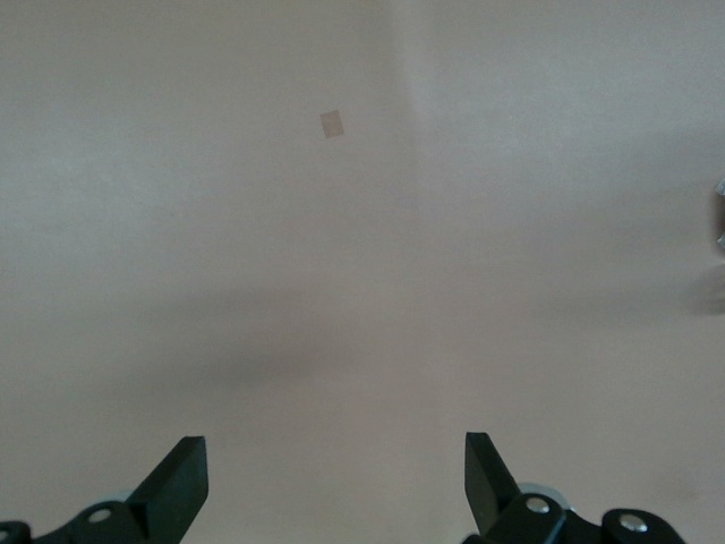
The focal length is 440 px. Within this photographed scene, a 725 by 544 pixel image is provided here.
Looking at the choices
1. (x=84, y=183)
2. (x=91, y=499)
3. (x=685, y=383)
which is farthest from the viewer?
(x=91, y=499)

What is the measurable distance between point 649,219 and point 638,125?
117 millimetres

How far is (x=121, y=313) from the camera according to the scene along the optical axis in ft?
1.917

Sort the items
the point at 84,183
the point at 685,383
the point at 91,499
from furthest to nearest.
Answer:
the point at 91,499 > the point at 685,383 > the point at 84,183

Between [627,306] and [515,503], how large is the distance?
1.834 feet

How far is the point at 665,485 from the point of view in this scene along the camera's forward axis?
0.617m

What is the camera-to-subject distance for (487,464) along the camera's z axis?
126mm

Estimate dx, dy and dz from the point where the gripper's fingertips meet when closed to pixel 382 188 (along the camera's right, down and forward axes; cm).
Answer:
(3.1, -17.3, 38.6)

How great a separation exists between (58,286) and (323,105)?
423mm

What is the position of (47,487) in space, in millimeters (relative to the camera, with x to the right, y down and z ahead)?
(-464, 306, 633)

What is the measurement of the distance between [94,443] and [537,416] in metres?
0.625

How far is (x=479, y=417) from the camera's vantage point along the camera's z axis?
1.980 ft

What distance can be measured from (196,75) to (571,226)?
0.500 meters

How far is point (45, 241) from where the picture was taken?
56.8cm

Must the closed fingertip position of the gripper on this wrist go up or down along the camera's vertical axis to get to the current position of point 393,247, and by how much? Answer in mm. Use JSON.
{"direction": "up", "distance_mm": 100}

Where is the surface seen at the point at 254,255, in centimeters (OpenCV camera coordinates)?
(-14.4, -2.8, 56.8)

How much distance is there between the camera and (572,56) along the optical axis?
0.517 meters

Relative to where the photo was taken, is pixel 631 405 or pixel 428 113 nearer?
pixel 428 113

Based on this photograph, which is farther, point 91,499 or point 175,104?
point 91,499

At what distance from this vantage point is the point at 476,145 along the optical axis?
21.21 inches

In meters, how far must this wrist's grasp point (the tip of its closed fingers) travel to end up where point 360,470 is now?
0.503

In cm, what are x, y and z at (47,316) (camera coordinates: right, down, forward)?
(-43.0, 5.4, 58.7)

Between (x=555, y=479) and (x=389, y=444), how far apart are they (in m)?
0.243

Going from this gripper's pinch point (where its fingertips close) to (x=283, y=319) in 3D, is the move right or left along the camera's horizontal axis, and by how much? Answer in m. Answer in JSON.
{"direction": "left", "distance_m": 0.099}

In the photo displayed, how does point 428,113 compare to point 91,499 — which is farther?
point 91,499

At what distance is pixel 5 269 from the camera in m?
0.576

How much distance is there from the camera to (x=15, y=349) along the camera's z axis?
596 millimetres
